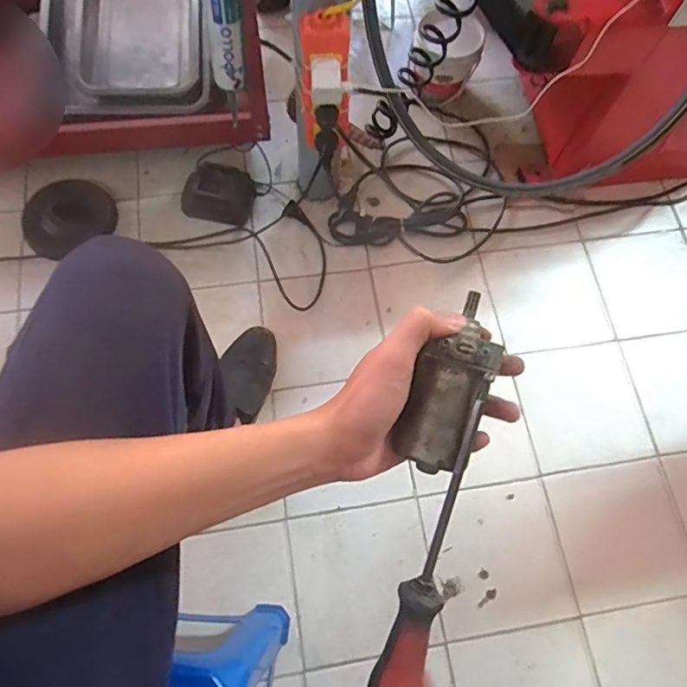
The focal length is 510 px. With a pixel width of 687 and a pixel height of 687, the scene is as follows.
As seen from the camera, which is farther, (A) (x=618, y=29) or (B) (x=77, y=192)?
(B) (x=77, y=192)

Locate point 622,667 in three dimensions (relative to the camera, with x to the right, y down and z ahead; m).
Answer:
(0.384, 0.445, 0.707)

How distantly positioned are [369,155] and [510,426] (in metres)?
0.55

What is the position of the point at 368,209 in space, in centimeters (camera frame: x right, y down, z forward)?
(4.4, -24.1, 92.5)

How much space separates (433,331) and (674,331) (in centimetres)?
76.1

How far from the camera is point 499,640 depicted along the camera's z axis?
719 millimetres

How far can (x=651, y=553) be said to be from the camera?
2.507 ft

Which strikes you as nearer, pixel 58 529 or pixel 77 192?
pixel 58 529

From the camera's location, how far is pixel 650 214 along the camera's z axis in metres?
0.95

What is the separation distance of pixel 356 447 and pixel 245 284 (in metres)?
0.61

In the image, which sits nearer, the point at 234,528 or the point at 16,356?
the point at 16,356

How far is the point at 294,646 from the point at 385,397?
0.56 metres

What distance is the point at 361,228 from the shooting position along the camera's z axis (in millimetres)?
919

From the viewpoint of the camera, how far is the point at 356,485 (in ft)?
2.57

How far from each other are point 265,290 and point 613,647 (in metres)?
0.74

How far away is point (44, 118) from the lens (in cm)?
104.0

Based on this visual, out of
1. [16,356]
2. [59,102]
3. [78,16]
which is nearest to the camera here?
[16,356]

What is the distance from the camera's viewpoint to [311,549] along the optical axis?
75.9 centimetres

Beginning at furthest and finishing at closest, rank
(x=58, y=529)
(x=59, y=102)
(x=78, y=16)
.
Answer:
(x=59, y=102) → (x=78, y=16) → (x=58, y=529)

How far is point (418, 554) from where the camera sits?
0.75 metres

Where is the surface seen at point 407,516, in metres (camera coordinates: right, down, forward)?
(0.097, 0.259, 0.772)

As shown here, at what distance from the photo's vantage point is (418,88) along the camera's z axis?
0.85m

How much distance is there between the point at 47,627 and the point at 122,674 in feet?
0.19
